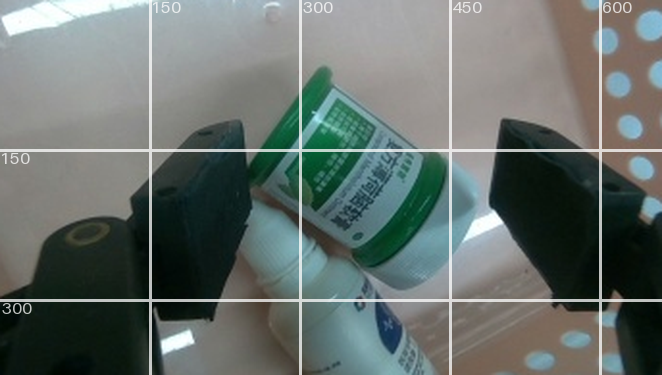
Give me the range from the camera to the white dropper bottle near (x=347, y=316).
112mm
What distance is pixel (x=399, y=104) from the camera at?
141mm
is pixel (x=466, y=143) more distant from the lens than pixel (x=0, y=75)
yes
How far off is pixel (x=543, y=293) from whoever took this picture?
156mm
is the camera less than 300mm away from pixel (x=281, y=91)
yes
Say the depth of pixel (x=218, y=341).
136mm
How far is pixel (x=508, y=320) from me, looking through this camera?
153mm
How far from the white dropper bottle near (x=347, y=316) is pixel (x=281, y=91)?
71mm
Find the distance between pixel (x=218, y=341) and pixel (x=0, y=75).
99mm
